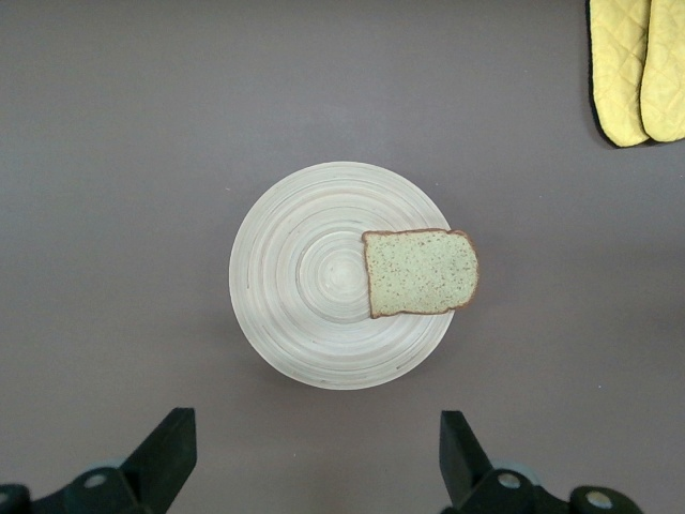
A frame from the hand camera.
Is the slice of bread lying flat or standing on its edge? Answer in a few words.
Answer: Lying flat
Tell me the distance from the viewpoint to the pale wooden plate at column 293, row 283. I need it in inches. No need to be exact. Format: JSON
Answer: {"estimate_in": 22}
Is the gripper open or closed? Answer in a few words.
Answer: Open
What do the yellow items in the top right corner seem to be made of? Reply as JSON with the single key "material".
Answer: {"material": "quilted fabric"}
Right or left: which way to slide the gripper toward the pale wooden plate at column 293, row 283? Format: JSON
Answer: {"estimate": "left"}
